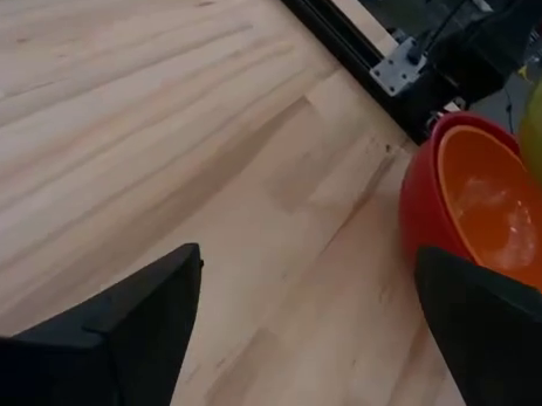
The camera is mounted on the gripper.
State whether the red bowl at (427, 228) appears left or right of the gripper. Easy: right.
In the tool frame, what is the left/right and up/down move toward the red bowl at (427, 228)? The gripper should go 128 mm right and 94 mm down.
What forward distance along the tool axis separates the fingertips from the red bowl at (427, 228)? About 232 mm along the axis.
